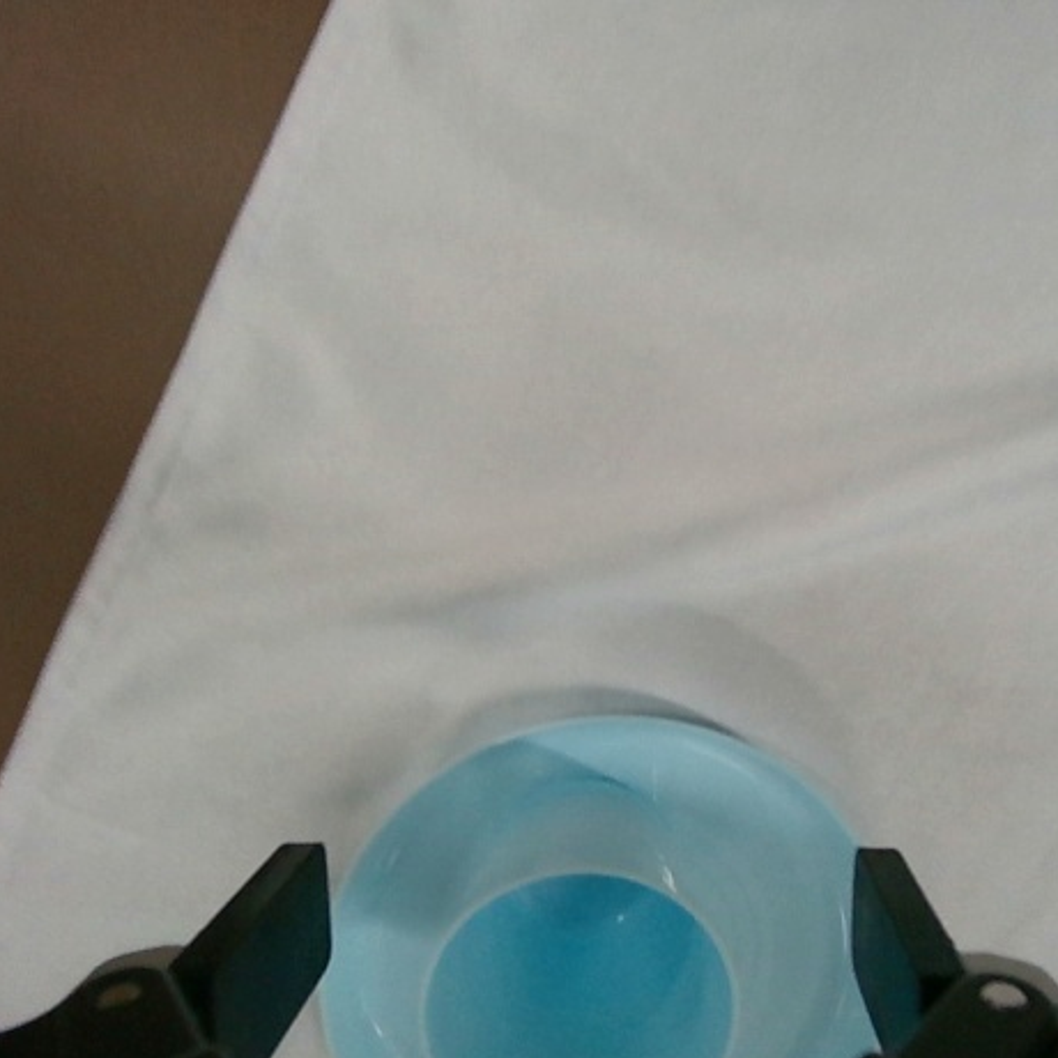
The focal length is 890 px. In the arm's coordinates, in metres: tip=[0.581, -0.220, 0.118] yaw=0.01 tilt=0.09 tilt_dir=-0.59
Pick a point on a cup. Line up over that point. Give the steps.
Cup: at (592, 916)
Going straight down, the gripper lands at: (586, 703)
Error right in the image ~ -0.001 m
Error up in the image ~ -0.069 m
Image right, in the arm's axes = (cos(yaw), sin(yaw)) = (cos(0.01), sin(0.01)) = (1.000, 0.010)
Image up, in the arm's axes = (-sin(yaw), cos(yaw)) = (-0.010, 1.000)
Move = error right * image right + error up * image up = -0.001 * (1.000, 0.010) + (-0.069) * (-0.010, 1.000) = (0.000, -0.069) m
New position = tip + move = (0.581, -0.220) + (0.000, -0.069) = (0.581, -0.289) m
Length of the move = sqrt(0.000**2 + (-0.069)**2) = 0.069 m
Already lined up (within 0.02 m)? 0.069 >= 0.02, so no
